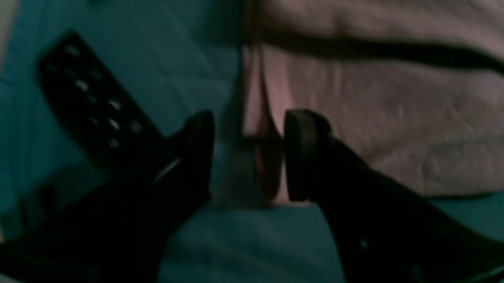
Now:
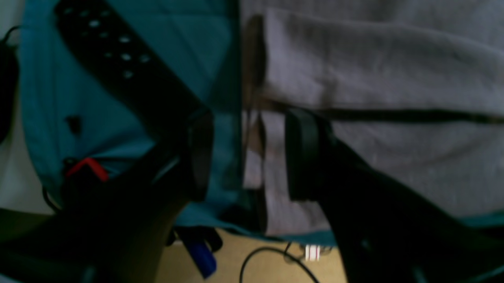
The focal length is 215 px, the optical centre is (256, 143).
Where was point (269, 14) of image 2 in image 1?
[281, 80]
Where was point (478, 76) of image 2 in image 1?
out of view
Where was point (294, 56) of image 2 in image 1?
hidden
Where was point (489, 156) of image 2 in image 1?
out of view
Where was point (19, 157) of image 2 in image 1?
out of view
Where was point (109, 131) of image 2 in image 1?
hidden
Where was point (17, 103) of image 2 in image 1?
out of view
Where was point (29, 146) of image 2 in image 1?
out of view
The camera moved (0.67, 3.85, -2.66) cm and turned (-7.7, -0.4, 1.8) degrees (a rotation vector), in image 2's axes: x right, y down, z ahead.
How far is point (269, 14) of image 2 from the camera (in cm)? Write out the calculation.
Match in image 1: (281, 80)
Lens distortion: small
Corrected for the turn = (281, 80) rotated by (7.7, 0.4, -1.8) degrees = (281, 46)
Shift in y = 46 − 14 = 32 px
Pixels from centre = 46 − 143 = -97 px
Depth = (focal length × move down − pixels from centre × move ahead) / shift = (215 × 3.85 − (-97) × (-2.66)) / 32 = (827.75 − 258.02) / 32 = 569.73 / 32 = 17.8 cm
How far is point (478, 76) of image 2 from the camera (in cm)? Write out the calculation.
Match in image 1: out of view, so can't triangulate
Depth ≈ 16.9 cm
